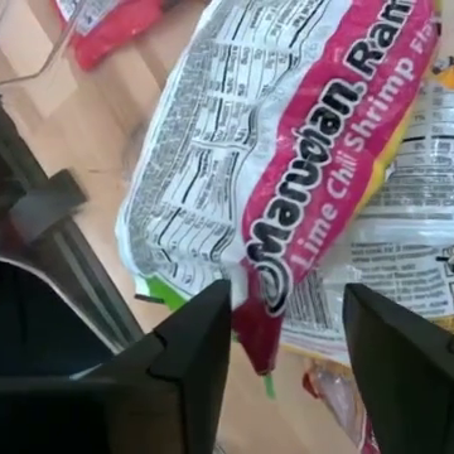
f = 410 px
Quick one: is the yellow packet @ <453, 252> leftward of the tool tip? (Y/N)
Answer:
N
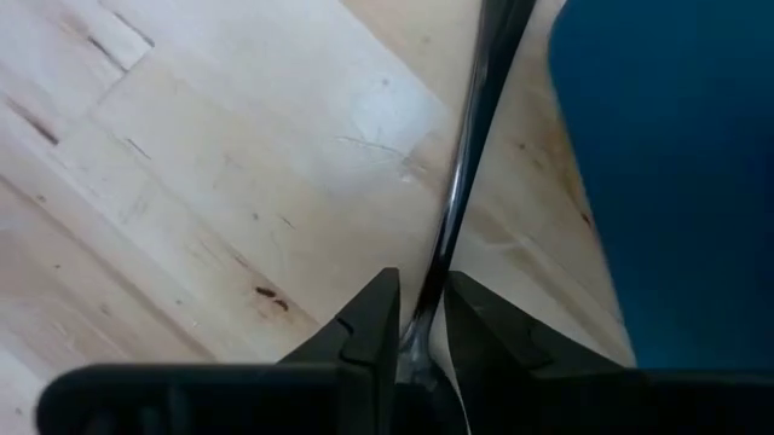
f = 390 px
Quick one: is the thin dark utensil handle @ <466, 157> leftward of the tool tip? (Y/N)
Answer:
N
